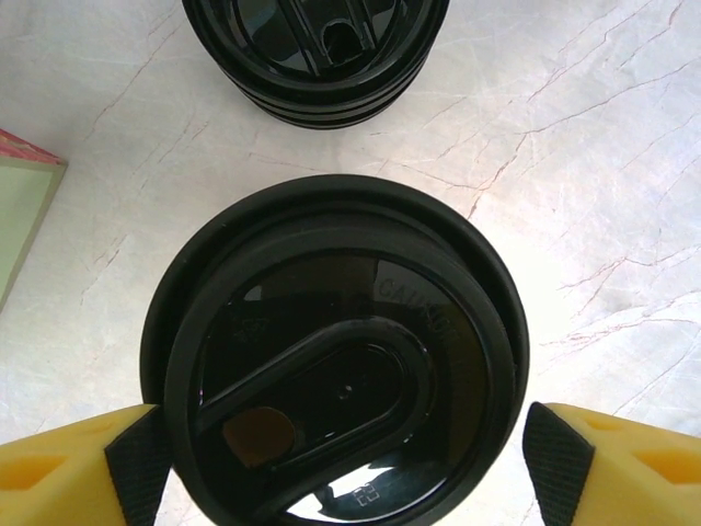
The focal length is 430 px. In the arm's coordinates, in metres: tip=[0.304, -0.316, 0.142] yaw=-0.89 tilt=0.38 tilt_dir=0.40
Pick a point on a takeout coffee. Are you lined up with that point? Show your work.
Takeout coffee: at (340, 351)
Spot straight below the gripper: (346, 421)
Gap right in the picture ≈ -0.001 m
Gap up in the picture ≈ 0.016 m
Picture right, in the arm's axes = (cos(yaw), sin(yaw)) = (cos(-0.89), sin(-0.89)) = (0.629, -0.777)
Picture up, in the arm's axes = (-sin(yaw), cos(yaw)) = (0.777, 0.629)
Move = gap right × picture right + gap up × picture up = -0.001 × (0.629, -0.777) + 0.016 × (0.777, 0.629) = (0.012, 0.011) m
New position = tip + move = (0.304, -0.316) + (0.012, 0.011) = (0.316, -0.305) m
Distance to move = √(0.012² + 0.011²) = 0.016 m
Lined up (within 0.02 m)? 0.016 < 0.02, so yes
